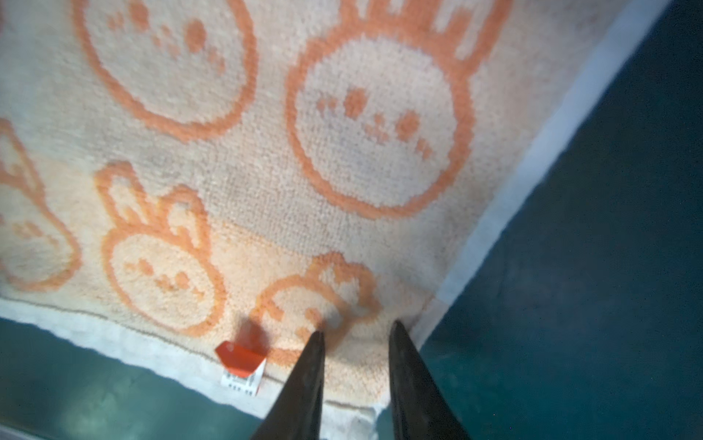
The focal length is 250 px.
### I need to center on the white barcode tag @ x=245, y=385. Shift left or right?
I'd say left.

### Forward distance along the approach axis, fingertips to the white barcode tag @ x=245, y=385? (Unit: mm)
8 millimeters ahead.

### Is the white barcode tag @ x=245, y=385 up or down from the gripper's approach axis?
Go down.

